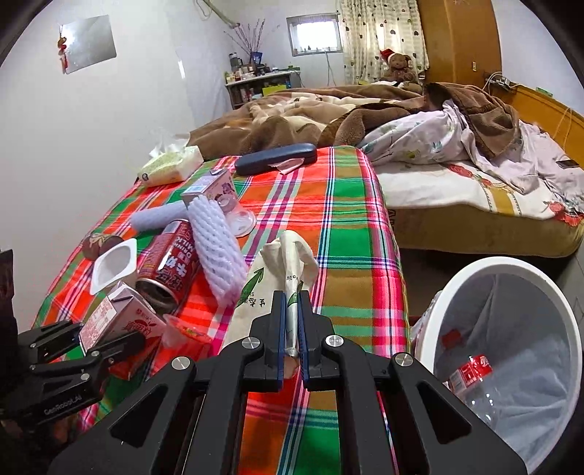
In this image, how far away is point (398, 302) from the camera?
6.51 inches

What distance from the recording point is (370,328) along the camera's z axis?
155 mm

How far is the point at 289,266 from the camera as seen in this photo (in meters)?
0.123

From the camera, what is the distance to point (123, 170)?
1.043 m

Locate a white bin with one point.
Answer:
(511, 329)

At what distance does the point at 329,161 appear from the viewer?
0.367m

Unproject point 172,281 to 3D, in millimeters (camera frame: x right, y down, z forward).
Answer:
(-101, 35, 180)

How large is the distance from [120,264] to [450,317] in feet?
1.164

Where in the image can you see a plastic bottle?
(470, 376)

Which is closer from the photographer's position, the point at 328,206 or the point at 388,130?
the point at 328,206

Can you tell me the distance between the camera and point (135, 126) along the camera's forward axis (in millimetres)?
1047

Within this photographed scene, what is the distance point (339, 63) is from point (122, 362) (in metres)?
2.744

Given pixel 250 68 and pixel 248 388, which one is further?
pixel 250 68

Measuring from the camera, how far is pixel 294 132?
550 mm

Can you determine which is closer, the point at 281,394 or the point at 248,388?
the point at 248,388

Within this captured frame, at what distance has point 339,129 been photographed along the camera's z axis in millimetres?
517

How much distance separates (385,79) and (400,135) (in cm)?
195.4

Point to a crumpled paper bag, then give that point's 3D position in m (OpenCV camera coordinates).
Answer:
[277, 278], at (-0.005, 0.021, 0.134)

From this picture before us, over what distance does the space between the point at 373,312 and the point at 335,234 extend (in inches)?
3.85

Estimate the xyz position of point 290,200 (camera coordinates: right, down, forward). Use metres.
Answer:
(0.006, -0.056, 0.299)
